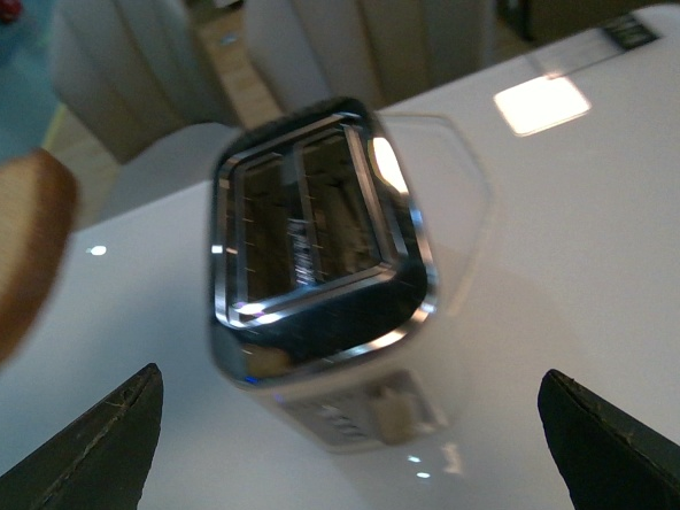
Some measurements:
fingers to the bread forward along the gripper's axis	108 mm
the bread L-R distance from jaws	143 mm left
